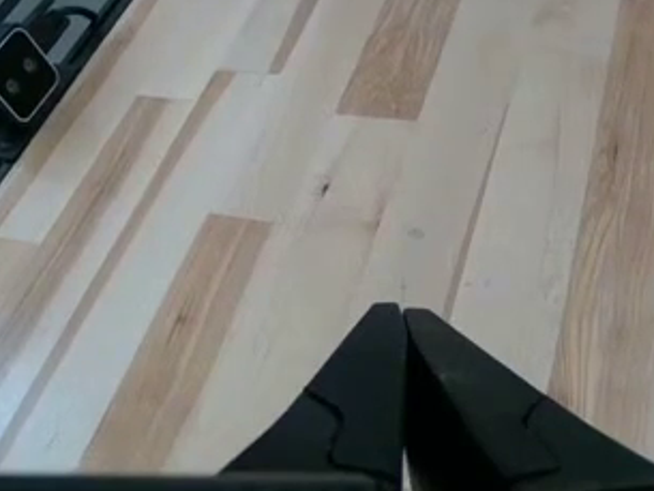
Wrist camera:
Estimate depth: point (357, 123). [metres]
0.365
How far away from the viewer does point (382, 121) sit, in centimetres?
36.2
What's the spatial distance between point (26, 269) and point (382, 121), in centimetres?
20.0
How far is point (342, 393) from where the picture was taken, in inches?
2.9
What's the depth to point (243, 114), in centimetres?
39.0
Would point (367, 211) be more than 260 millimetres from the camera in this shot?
Yes.
